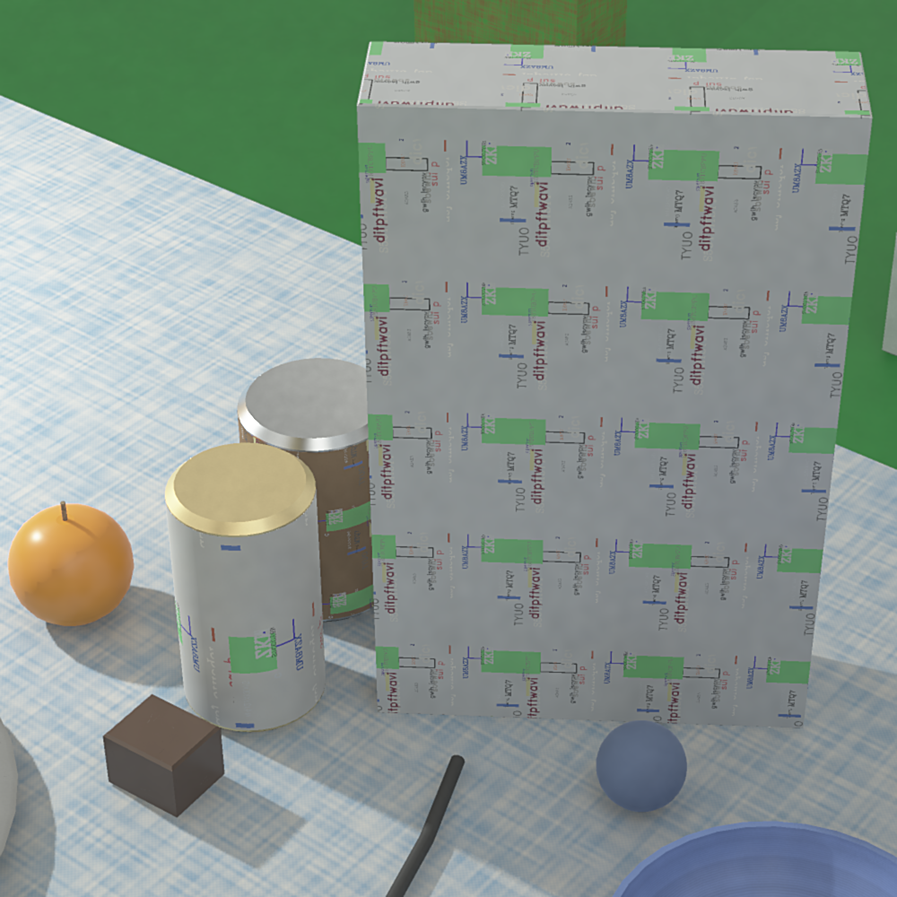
Prompt: Camera-to-block at (164, 754) range?
Response: approximately 1.006 meters

Prompt: Which is further into the scene, the box at (605, 372) or the surface at (345, 16)?
Response: the surface at (345, 16)

Prompt: How far does the can at (247, 586) lie from the point of view of this shot?
Response: approximately 1.005 meters

Prompt: Along the viewing direction, how far away is the ball at (641, 766)?
Response: approximately 0.994 meters

Prompt: Give an estimate of the distance between the surface at (528, 470) and the ball at (641, 766).
Response: approximately 0.137 meters

Prompt: Is the camera closer to the surface at (337, 650) than to the surface at (246, 374)? Yes or no?
Response: yes

Prompt: Which is further into the scene, the surface at (506, 91) or the surface at (301, 601)?
Response: the surface at (301, 601)

Prompt: What distance separates the surface at (528, 470) from the camera?
Response: approximately 0.983 meters

